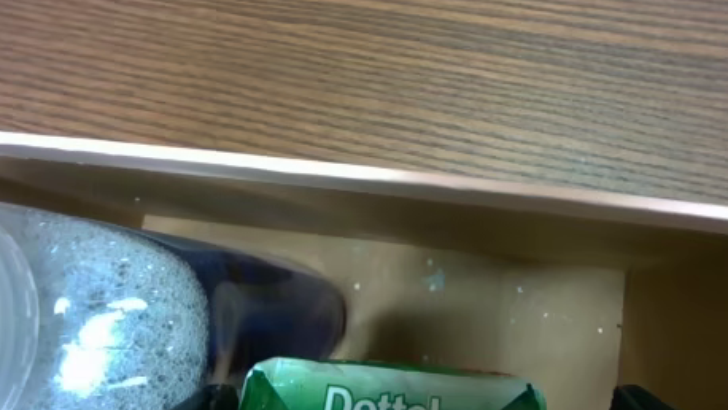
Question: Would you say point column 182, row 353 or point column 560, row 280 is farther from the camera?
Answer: Point column 560, row 280 is more distant.

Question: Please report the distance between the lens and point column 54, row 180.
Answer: Looks like 14 cm.

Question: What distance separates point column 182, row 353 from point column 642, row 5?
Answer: Approximately 19 cm.

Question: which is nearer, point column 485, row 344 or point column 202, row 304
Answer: The closer one is point column 202, row 304.

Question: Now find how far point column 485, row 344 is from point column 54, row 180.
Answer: About 14 cm, straight-line.

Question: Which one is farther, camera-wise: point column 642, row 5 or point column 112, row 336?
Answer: I'd go with point column 642, row 5.

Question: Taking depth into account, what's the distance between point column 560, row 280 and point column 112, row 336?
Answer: I'd say 14 cm.

